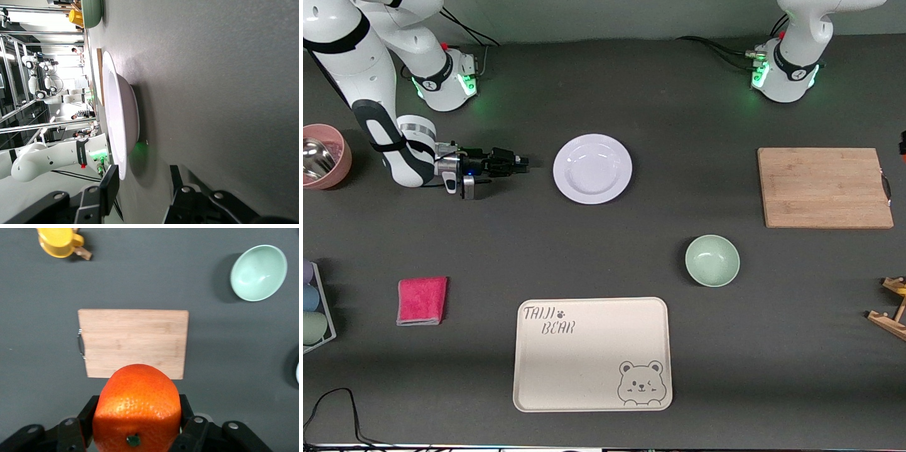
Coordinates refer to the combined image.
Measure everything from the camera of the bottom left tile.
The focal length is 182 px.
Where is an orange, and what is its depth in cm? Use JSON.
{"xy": [137, 407], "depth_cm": 10.8}
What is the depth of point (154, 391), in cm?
11.6
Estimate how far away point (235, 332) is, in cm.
57.1
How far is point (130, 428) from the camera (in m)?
0.107
